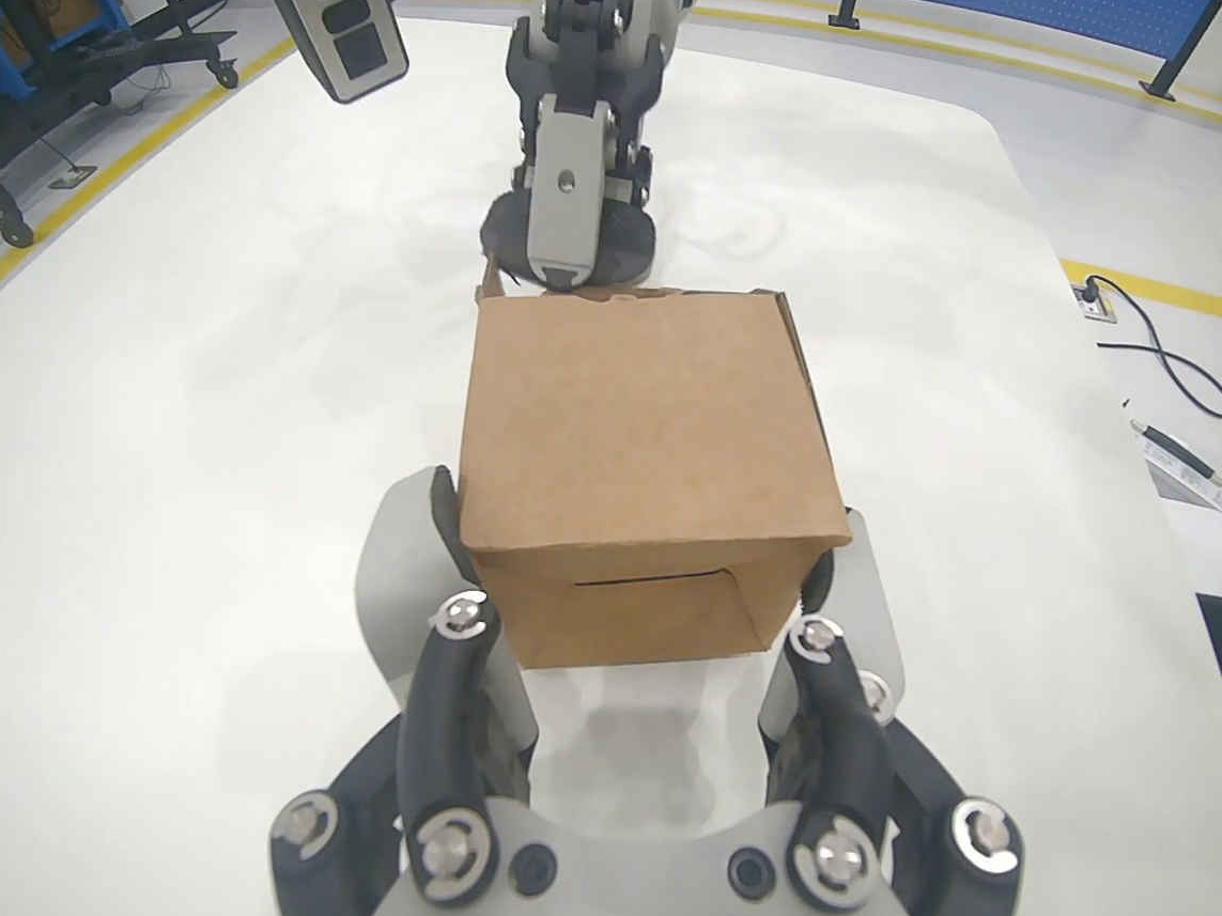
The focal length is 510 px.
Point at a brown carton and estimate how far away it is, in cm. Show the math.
Position in the image: (643, 419)
Edges: (459, 486), (833, 466)
Apparent span = √((833 - 459)² + (486 - 466)²) = 375 px
Actual span ≈ 7.9 cm
Depth = focal length × actual span / apparent span = 510 × 7.9 / 375 = 10.7 cm
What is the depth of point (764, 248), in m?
0.294
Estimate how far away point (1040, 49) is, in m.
2.169
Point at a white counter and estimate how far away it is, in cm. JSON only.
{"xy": [203, 450], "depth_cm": 19.9}
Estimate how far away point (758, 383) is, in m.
0.121
